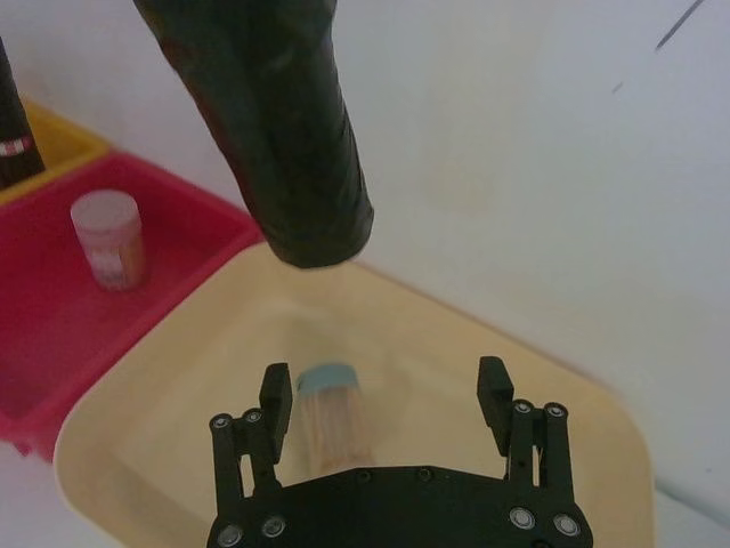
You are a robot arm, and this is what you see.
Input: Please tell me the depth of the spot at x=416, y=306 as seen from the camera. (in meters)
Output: ~0.379 meters
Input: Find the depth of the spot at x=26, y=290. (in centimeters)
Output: ~38.9 centimeters
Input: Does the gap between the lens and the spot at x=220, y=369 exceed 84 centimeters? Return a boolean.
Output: false
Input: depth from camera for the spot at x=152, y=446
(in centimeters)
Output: ~32.6 centimeters
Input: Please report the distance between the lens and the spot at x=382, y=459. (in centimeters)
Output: ~35.1 centimeters
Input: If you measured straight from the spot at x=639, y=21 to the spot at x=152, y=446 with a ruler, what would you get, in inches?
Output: ~15.8 inches
